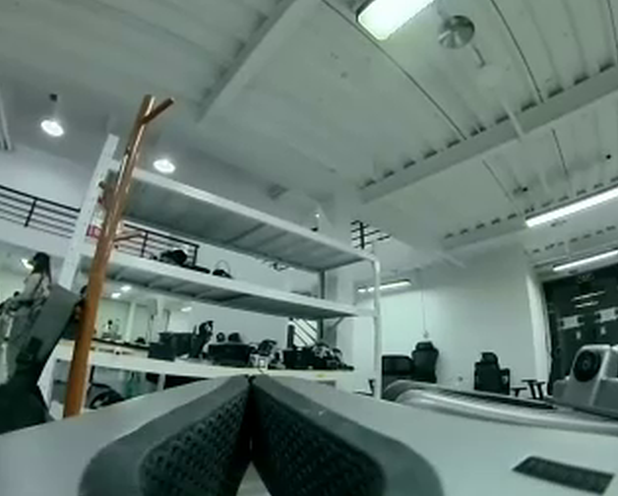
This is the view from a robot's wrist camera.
### How far off is the surface at (347, 374) from whoever took this picture?
197 cm

### How far off is the surface at (333, 187) from whoever took this picture?
317 cm

### How far off is the coat rack seen at (103, 254) from whoever took this picture?
51 cm

### How far off is the surface at (378, 292) from whoever took this picture?
227 cm

### How far off is the surface at (187, 111) from whoever took this picture?
205 cm

### How far off is the surface at (380, 180) from whoever took this picture?
324 cm

### Quick one: depth of the surface at (87, 115)?
419 cm

